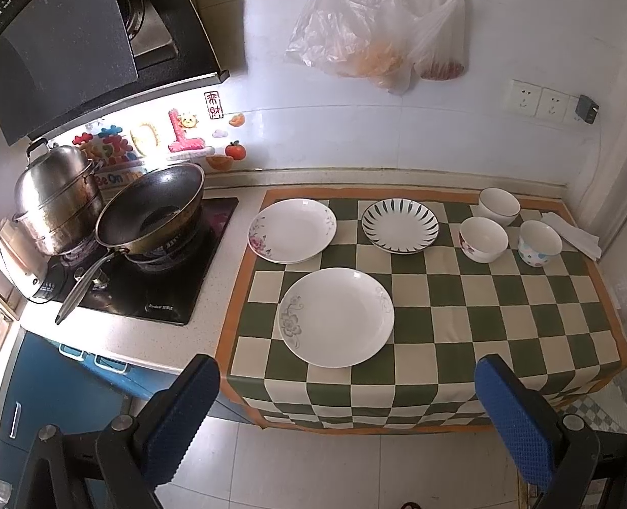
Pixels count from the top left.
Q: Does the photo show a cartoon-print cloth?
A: no
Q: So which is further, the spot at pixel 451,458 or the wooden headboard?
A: I don't see the wooden headboard anywhere in the frame.
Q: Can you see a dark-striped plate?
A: yes
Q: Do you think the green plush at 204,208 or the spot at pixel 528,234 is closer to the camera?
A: I don't see a green plush.
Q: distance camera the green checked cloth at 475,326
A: It's 0.542 m away.
